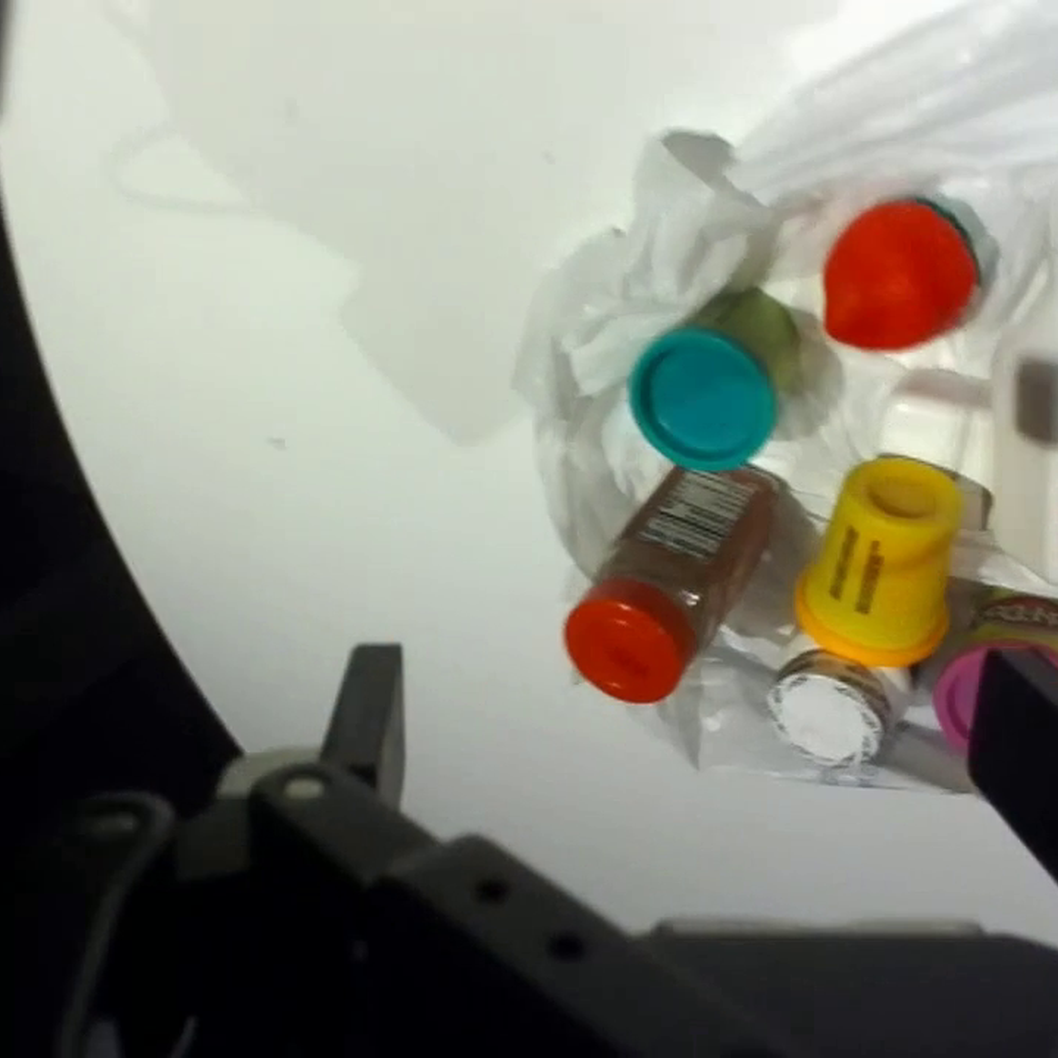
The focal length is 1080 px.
If you guide a person sharing the camera's view toward the red-capped spice jar by clock directions, with 12 straight ahead, is it closer to 3 o'clock or 9 o'clock? Answer: 3 o'clock
Which half of the frame is the worse place to drop a tool that must not touch the red-capped spice jar, left or right? Answer: right
